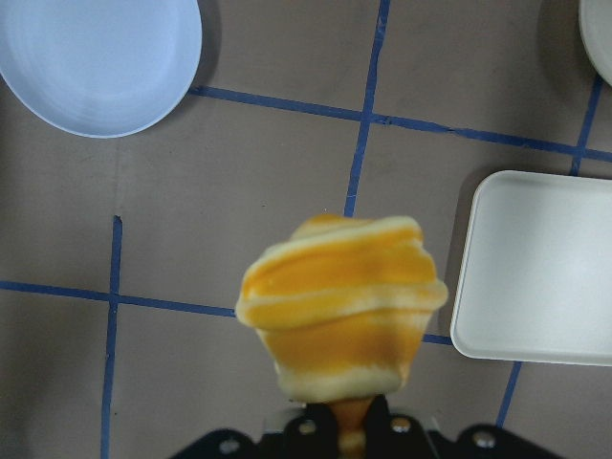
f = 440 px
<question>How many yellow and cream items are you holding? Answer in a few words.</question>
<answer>just one</answer>
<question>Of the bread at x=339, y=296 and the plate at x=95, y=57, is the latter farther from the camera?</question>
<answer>yes</answer>
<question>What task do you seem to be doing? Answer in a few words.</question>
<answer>moving a food-like item</answer>
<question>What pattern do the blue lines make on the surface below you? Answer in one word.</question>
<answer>grid</answer>
